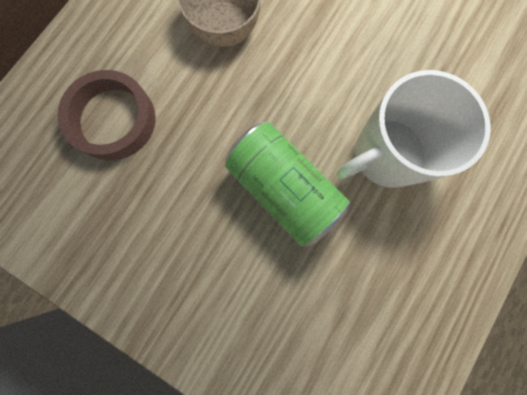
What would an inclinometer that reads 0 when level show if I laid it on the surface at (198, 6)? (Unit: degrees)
55°

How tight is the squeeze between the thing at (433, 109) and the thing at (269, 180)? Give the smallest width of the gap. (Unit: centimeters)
1.0cm

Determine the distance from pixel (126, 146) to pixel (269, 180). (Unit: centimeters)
16.4cm

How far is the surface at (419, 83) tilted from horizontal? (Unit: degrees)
87°

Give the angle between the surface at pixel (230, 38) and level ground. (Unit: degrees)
84°

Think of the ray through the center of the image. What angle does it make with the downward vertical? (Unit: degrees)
9°

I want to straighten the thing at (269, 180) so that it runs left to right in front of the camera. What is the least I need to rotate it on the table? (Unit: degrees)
46°

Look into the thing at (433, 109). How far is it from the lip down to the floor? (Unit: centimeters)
8.7cm

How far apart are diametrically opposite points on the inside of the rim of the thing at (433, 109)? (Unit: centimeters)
8.9cm

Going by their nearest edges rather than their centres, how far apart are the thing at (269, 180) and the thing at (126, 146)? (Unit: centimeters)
9.9cm

